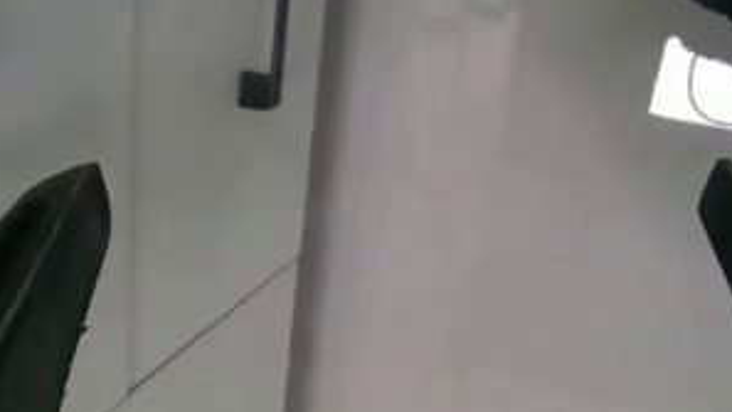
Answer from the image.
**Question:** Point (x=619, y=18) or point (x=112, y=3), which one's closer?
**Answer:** point (x=112, y=3)

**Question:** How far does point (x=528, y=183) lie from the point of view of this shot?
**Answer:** around 65.3 centimeters

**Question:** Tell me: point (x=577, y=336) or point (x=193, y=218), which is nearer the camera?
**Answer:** point (x=193, y=218)

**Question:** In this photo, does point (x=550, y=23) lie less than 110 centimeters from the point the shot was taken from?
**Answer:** yes

